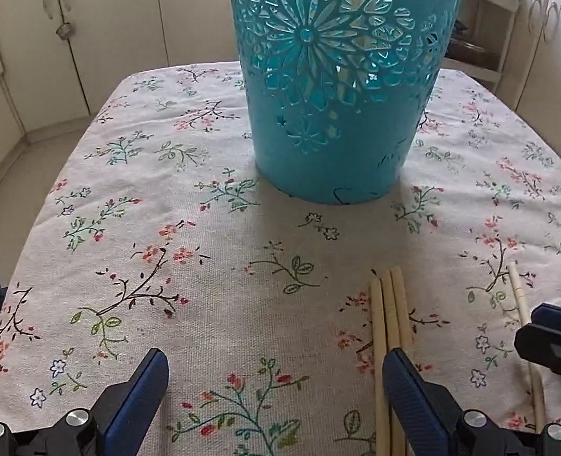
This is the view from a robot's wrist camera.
Going by depth from the camera, is the surface at (426, 222) the nearer one relative to the surface at (442, 54)?
1) No 2) Yes

1

Next, the distance between the surface at (442, 54) and the surface at (346, 145).
1) 0.072 m 2) 0.035 m 3) 0.148 m 4) 0.304 m

1

Which is nearer in depth, the surface at (61, 122) or the surface at (346, 145)?
1) the surface at (61, 122) 2) the surface at (346, 145)

2

The surface at (78, 73) — depth?
1) 0.579 m 2) 0.937 m

2

From the camera's point of view, which is nearer: the surface at (302, 305) or the surface at (149, 156)?
1) the surface at (302, 305) 2) the surface at (149, 156)

1

How far are the surface at (302, 305) and the surface at (78, 73) from each other?
1) 0.724 m 2) 0.410 m 3) 1.279 m

3

